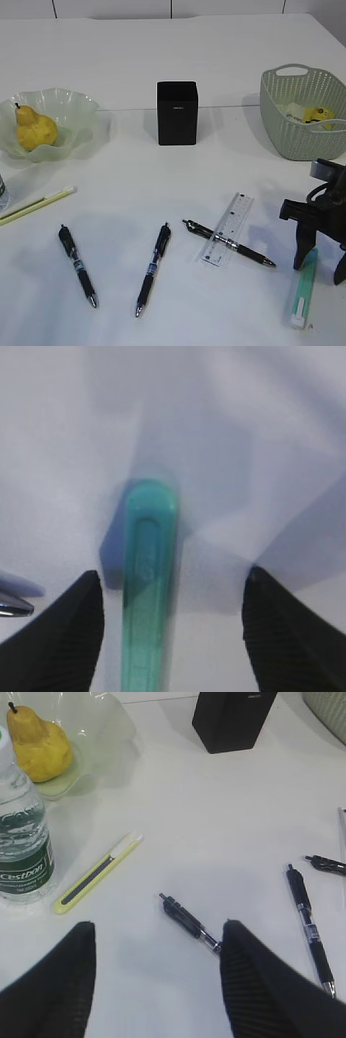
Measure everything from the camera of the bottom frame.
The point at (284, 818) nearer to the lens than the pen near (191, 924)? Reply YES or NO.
NO.
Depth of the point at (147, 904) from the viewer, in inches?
14.5
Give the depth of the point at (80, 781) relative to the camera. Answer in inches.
17.4
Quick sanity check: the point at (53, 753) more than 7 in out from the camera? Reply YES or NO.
YES.
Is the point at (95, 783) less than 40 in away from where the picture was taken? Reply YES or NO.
YES.
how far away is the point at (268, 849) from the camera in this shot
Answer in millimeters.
433
